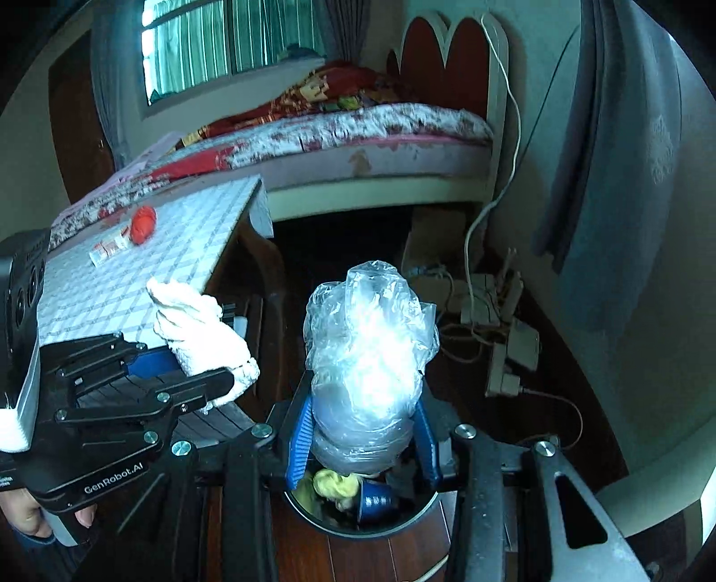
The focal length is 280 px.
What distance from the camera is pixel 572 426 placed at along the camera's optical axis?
0.50 m

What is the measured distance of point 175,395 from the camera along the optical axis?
0.365ft

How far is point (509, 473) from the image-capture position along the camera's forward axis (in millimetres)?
61

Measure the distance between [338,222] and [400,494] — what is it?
1.04 m

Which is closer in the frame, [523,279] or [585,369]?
[585,369]

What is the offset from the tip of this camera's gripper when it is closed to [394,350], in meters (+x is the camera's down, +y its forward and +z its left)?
(-0.022, -0.035, -0.011)

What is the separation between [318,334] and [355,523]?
0.46 metres

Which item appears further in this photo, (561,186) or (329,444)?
(561,186)

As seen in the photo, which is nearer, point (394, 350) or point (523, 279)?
point (394, 350)

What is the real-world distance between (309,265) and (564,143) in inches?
36.01

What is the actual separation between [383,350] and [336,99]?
58.97 inches

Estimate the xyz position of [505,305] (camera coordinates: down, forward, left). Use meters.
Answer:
(-0.012, 0.726, -0.425)

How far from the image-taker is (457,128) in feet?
2.10

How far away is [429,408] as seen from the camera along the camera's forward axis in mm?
87

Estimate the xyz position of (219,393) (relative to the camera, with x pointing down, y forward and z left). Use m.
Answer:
(0.047, 0.135, 0.079)

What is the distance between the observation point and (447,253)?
3.120 feet

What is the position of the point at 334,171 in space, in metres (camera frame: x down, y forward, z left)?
(-0.378, 0.690, 0.068)

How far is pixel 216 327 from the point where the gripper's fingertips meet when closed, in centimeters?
8.8

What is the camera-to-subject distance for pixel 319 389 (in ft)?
0.31

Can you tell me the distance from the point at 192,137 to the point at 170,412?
64.81 inches

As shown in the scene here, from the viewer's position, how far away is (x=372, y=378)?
0.288ft

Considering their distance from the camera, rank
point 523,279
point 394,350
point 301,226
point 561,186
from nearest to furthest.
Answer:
point 394,350, point 561,186, point 523,279, point 301,226

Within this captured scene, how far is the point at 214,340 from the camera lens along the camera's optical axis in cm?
14.0

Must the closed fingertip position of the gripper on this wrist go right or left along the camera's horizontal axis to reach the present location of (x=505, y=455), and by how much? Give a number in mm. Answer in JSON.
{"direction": "right", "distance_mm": 43}

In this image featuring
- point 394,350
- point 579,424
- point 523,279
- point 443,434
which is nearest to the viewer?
point 443,434

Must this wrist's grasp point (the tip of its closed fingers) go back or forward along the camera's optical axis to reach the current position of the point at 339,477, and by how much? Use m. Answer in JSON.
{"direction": "forward", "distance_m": 0.276}

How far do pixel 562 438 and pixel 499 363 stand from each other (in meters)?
0.27
